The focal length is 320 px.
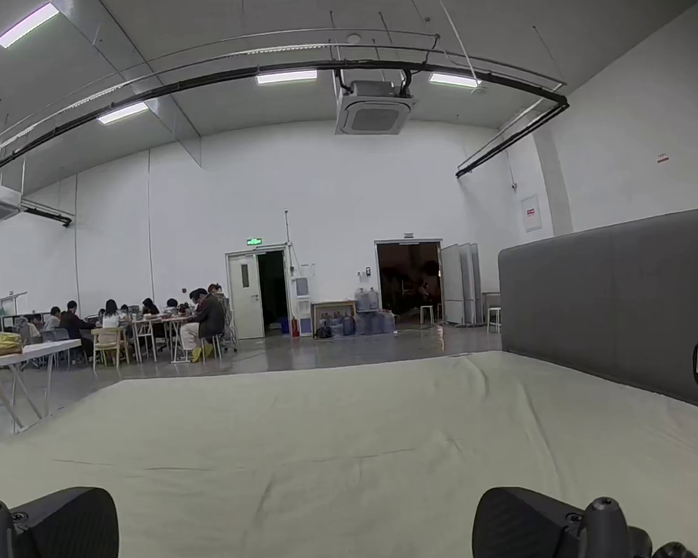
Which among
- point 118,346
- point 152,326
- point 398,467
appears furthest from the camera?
point 152,326

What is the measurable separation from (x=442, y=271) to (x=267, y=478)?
24.547 feet

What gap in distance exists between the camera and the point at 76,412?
75.9 centimetres

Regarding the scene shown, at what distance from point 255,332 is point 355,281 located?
2626 mm

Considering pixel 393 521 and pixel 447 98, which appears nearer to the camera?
pixel 393 521

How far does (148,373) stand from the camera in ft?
12.17

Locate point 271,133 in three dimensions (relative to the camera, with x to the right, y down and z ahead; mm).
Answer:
(-1787, -3721, 7367)

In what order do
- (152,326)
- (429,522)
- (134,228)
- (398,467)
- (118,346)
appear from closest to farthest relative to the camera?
1. (429,522)
2. (398,467)
3. (118,346)
4. (152,326)
5. (134,228)

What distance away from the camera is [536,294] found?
124.6cm

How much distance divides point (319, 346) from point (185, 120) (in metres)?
5.90

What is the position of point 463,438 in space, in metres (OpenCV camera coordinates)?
(0.261, 0.328, 0.601)

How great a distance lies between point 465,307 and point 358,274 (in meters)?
2.53

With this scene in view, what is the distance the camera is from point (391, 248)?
25.454 feet

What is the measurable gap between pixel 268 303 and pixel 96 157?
20.402 ft

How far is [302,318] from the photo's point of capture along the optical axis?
273.10 inches

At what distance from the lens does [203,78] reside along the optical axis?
3.18 meters

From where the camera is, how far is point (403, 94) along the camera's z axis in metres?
3.86

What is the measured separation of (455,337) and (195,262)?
5.89 meters

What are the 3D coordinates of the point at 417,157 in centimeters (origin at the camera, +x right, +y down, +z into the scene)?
(181.5, -313.1, 779.9)

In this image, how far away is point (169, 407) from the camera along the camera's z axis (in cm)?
87.0

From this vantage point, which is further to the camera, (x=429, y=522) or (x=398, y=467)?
(x=398, y=467)

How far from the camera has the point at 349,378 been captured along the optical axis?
117.9 cm

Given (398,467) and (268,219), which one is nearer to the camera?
(398,467)
